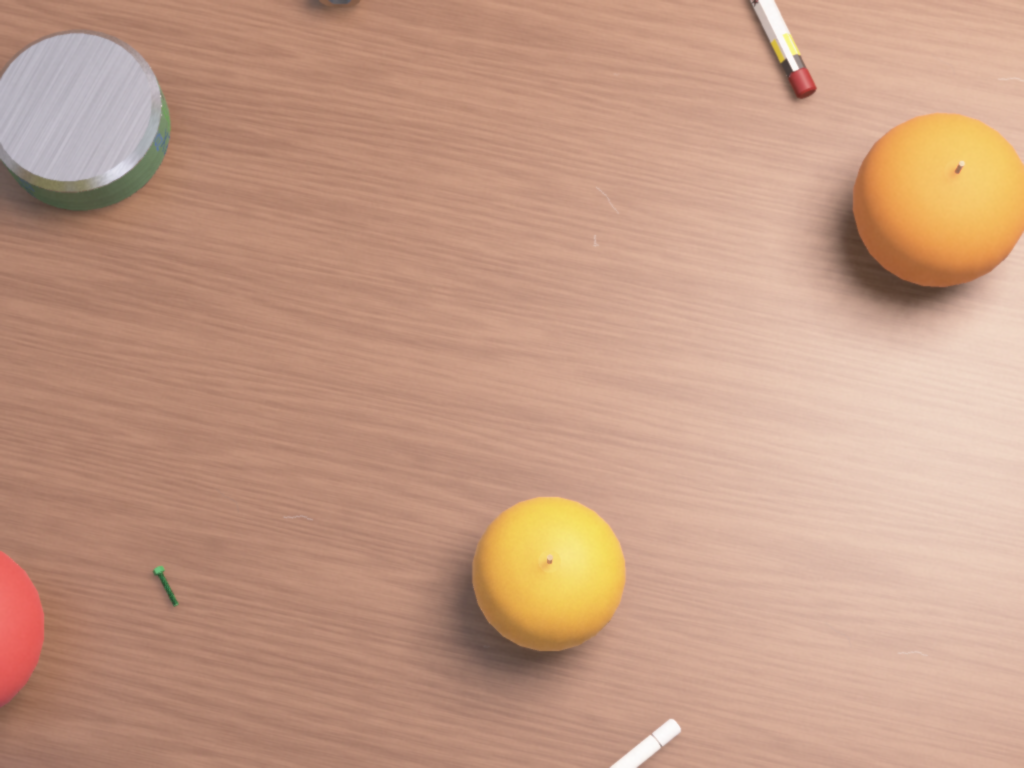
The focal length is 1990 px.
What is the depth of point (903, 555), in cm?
94.3
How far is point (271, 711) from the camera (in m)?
0.926
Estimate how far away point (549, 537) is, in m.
0.882
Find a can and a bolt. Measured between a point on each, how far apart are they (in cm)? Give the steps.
Can: pixel (81, 120), depth ≈ 96.5 cm
Bolt: pixel (165, 584), depth ≈ 93.8 cm
Difference across the image ≈ 22.6 cm
Depth difference = 96.5 − 93.8 = 2.7 cm
Straight-line distance = √(difference across the image² + depth difference²) = √(22.6² + 2.7²) = 22.8 cm
